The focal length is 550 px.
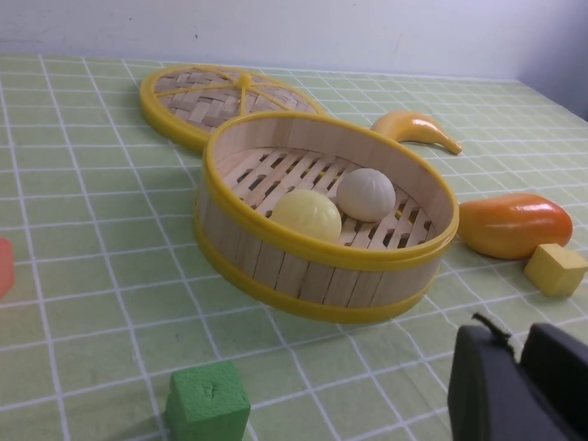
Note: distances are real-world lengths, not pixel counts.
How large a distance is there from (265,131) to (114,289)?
0.745 feet

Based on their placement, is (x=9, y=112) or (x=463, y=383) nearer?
(x=463, y=383)

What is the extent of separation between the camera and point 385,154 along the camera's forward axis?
1.796ft

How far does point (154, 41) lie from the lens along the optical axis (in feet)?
2.384

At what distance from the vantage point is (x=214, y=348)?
0.365 metres

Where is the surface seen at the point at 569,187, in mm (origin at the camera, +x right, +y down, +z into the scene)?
(371, -44, 749)

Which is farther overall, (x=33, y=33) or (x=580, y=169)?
(x=580, y=169)

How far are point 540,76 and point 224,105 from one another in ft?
2.526

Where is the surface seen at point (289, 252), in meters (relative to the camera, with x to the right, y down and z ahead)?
(-0.003, 0.022, 0.384)

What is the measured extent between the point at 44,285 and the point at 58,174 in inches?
5.51

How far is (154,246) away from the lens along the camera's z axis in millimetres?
435

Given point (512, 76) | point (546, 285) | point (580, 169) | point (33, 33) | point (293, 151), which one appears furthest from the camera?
point (512, 76)

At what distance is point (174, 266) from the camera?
0.422 meters

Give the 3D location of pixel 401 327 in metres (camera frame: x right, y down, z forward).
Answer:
(0.083, 0.083, 0.427)

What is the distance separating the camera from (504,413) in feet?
0.280

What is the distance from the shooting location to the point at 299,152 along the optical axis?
0.564 meters

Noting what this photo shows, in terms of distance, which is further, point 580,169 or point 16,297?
point 580,169

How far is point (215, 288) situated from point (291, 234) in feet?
0.255

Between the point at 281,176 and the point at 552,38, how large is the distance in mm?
795

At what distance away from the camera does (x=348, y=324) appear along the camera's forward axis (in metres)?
0.416

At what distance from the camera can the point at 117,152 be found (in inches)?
21.00

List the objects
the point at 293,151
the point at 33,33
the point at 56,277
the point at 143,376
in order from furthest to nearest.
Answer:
the point at 33,33 → the point at 293,151 → the point at 56,277 → the point at 143,376

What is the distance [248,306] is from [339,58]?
0.571 metres
